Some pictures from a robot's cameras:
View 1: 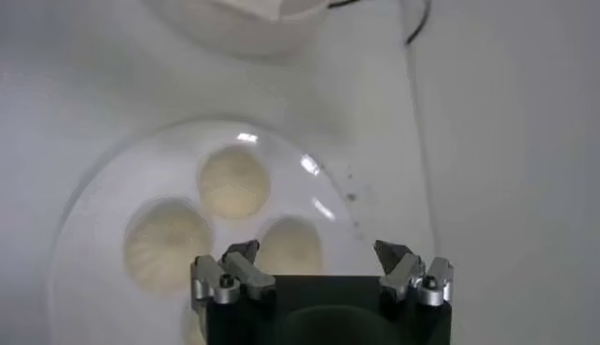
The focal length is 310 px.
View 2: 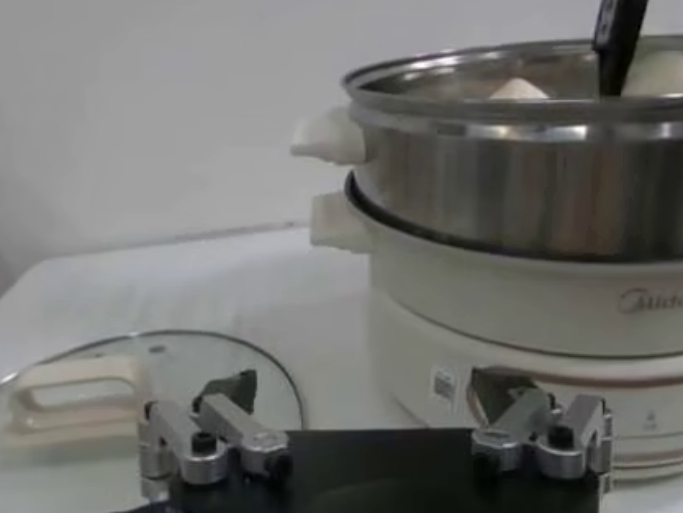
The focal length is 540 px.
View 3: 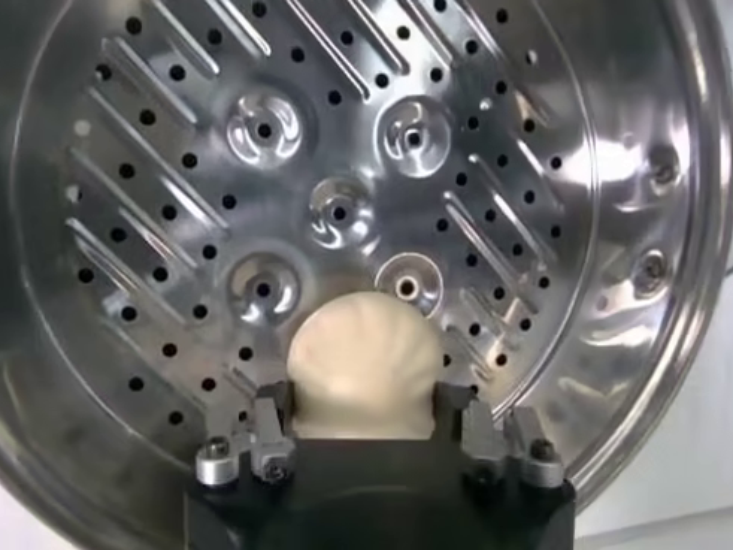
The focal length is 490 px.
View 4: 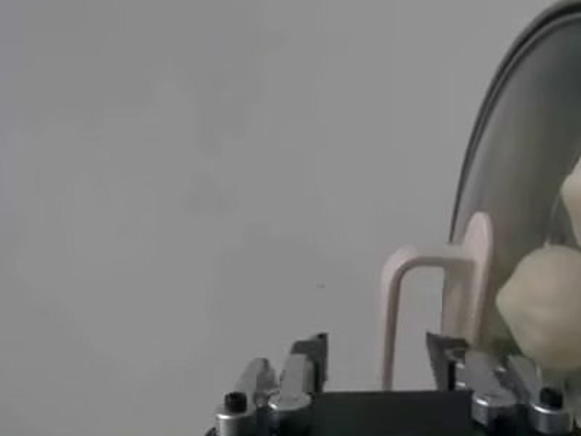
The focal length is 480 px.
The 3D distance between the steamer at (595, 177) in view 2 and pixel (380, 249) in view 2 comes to 13.8 cm.
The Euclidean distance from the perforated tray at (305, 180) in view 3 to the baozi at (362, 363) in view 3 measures 9.0 cm.
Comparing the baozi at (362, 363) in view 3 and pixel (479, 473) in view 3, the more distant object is the baozi at (362, 363) in view 3.
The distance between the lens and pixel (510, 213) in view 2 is 24.9 cm.
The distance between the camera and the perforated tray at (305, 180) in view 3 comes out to 23.1 cm.
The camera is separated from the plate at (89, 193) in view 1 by 30.8 cm.
